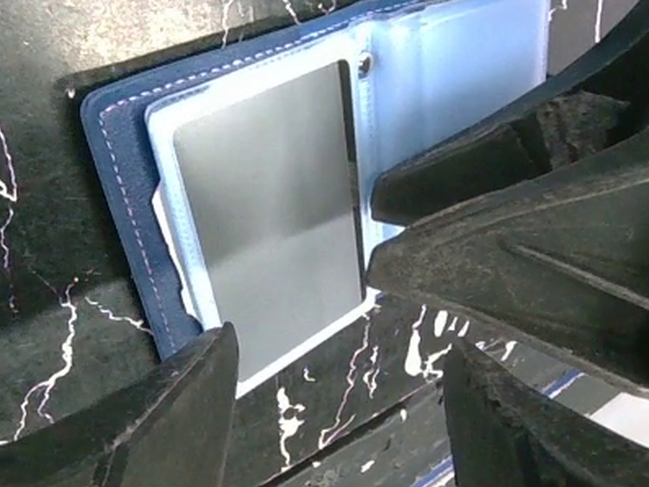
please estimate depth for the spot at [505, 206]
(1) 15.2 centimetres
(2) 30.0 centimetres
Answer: 1
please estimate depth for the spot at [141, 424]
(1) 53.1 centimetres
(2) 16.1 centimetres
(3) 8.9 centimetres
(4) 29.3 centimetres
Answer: 3
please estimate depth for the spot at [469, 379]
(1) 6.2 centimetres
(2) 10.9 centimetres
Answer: 2
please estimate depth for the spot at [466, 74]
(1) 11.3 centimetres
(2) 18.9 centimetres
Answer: 2
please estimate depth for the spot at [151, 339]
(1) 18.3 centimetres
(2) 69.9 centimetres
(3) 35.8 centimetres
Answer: 1
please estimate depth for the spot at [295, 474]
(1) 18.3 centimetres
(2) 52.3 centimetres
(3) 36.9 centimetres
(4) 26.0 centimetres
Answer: 4
